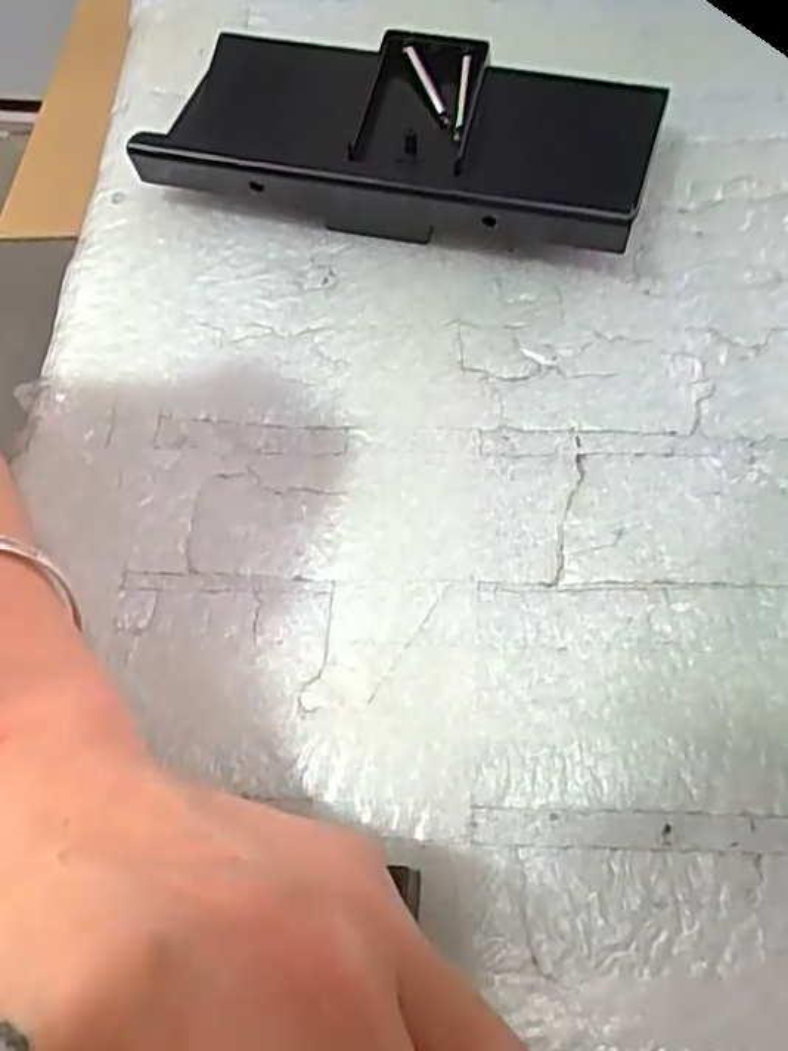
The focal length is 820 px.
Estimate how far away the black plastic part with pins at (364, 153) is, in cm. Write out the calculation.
Edges: (136, 133), (640, 208)
Real size ≈ 18.0 cm
Size in pixels = √((640 − 136)² + (208 − 133)²) = 510 px
Depth = focal length × real size / size in pixels = 820 × 18.0 / 510 = 28.9 cm
